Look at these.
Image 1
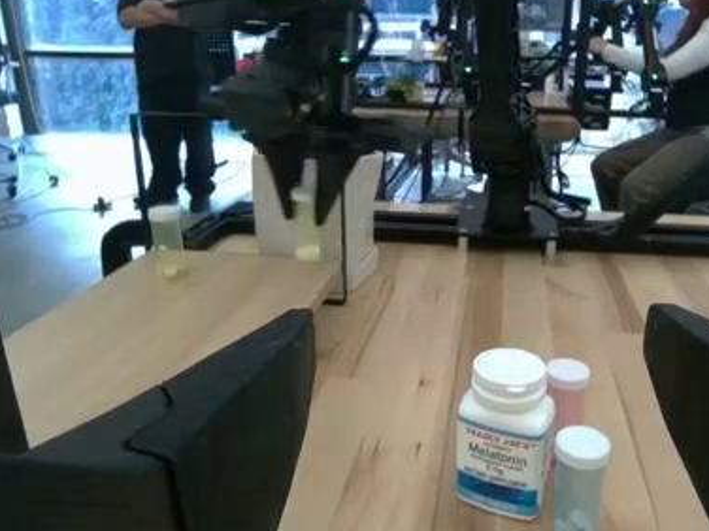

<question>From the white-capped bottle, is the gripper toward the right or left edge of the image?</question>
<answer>left</answer>
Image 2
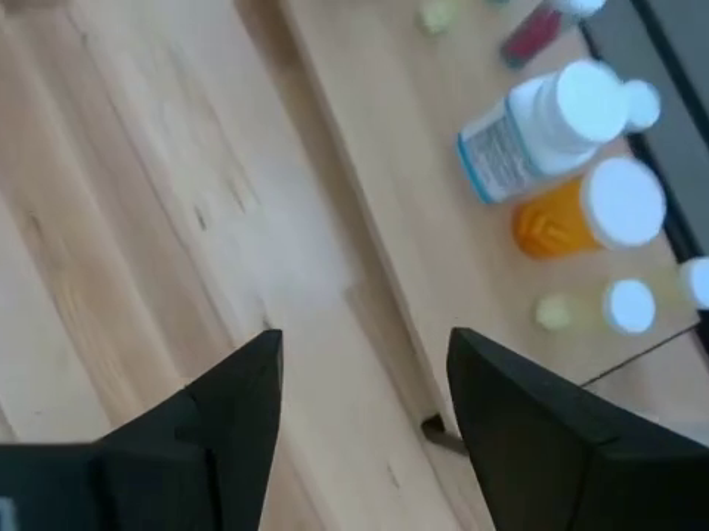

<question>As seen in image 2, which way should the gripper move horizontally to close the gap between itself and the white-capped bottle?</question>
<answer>right</answer>
